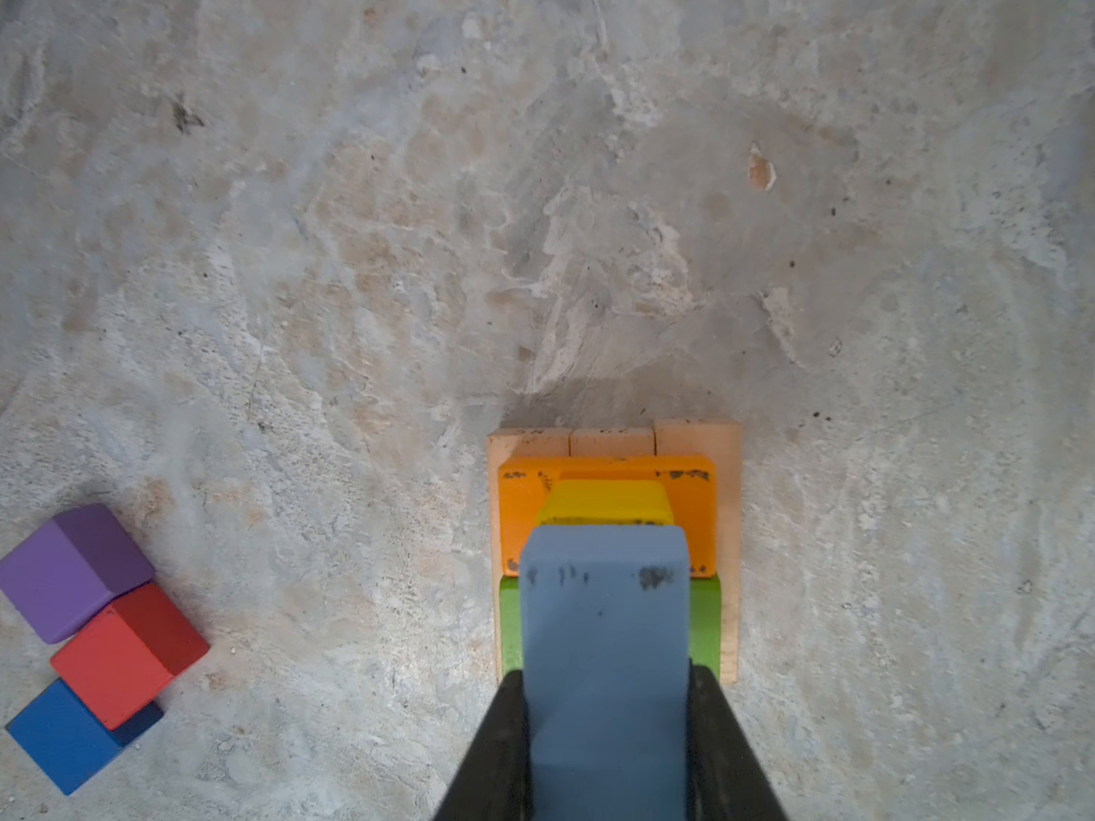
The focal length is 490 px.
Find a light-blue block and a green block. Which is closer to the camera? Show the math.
Light-blue block: pixel (604, 579), depth ≈ 8.4 cm
Green block: pixel (706, 592), depth ≈ 13.1 cm
Depths: 8.4 < 13.1
Closer: light-blue block
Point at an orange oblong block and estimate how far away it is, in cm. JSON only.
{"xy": [687, 479], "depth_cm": 12.8}
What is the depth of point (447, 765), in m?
0.173
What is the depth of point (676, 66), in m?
0.143
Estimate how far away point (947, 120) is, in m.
0.142
